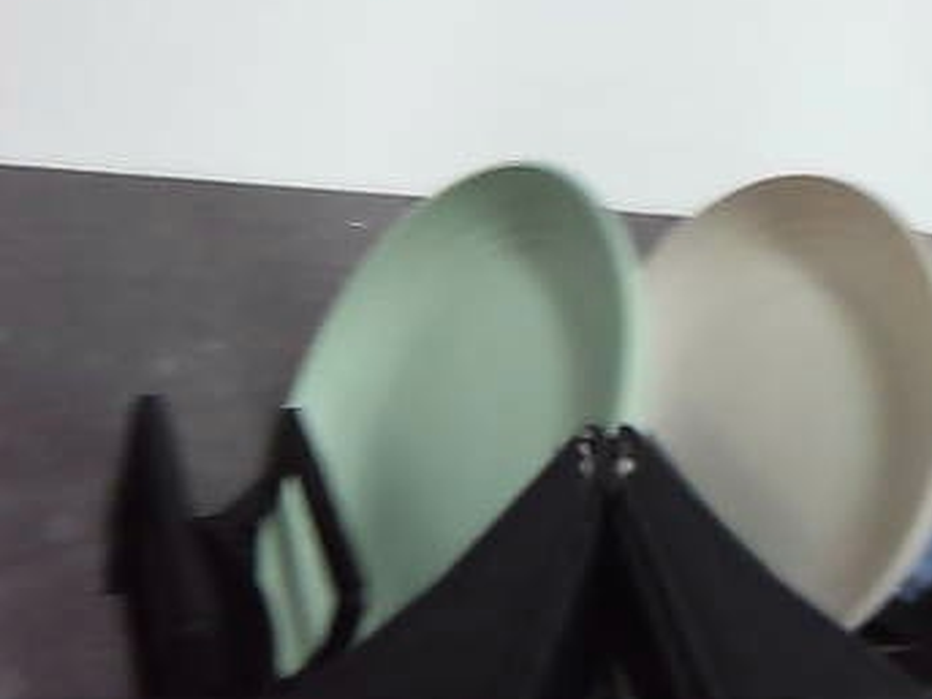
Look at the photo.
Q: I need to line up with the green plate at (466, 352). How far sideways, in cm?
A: 5.3 cm left
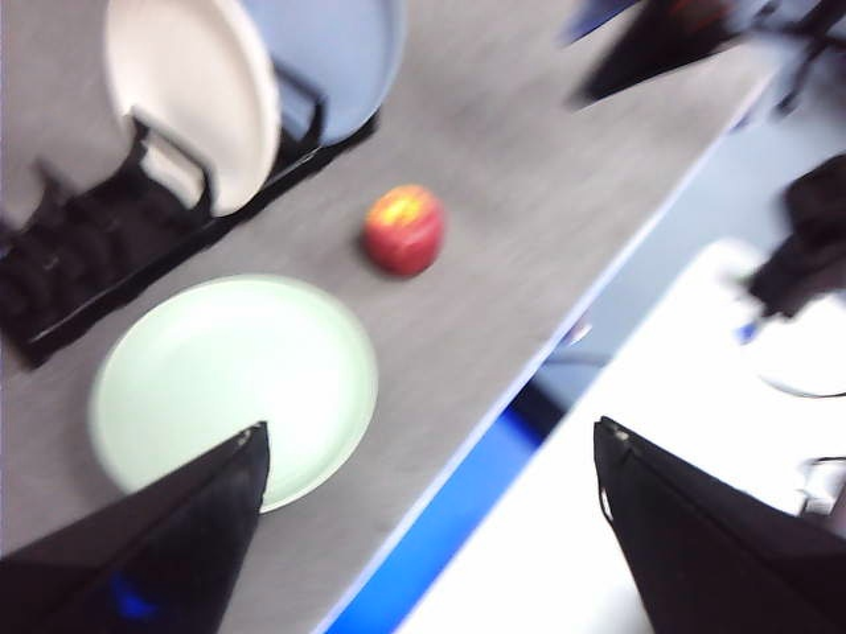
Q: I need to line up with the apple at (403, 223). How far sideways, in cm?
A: 2.5 cm left
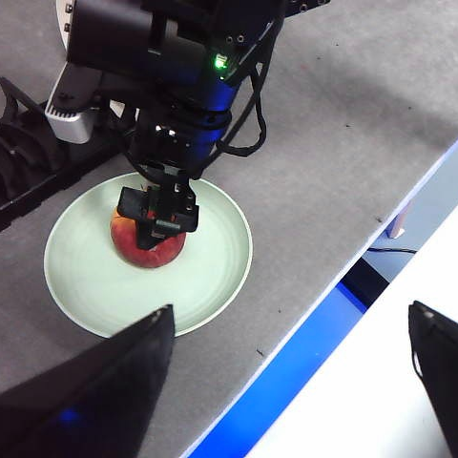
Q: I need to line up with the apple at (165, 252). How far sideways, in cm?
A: 12.1 cm left
